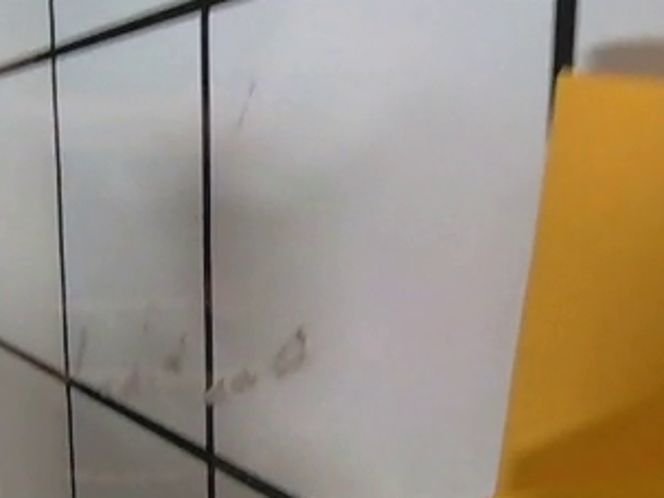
Judge whether pixel (176,371) lies more than 8.7 centimetres away from the camera.
A) Yes B) No

A

Please give distance of pixel (531,347) from pixel (481,238).
A) 4.2 centimetres B) 1.9 centimetres

B

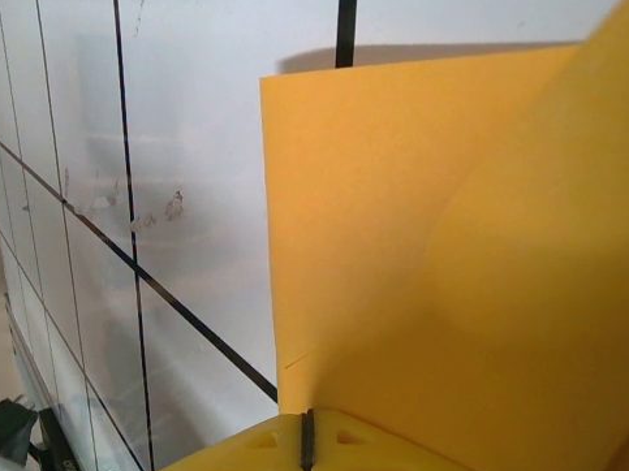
Judge whether pixel (369,350) lies more than 4 centimetres away from the camera.
A) No B) Yes

B

Please give distance of pixel (525,78) from pixel (436,112).

1.1 centimetres

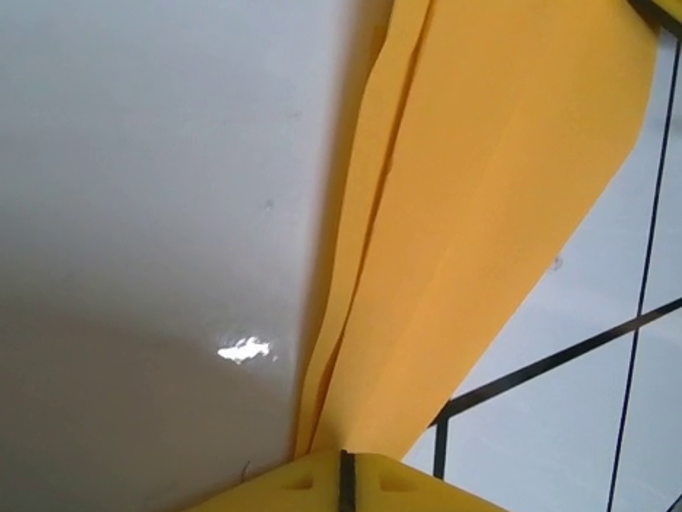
Judge whether pixel (408,61) lies more than 20 centimetres away from the camera.
A) No B) Yes

A

Please give distance of pixel (174,328) from pixel (408,61).
A) 3.1 centimetres B) 5.4 centimetres C) 1.8 centimetres

B

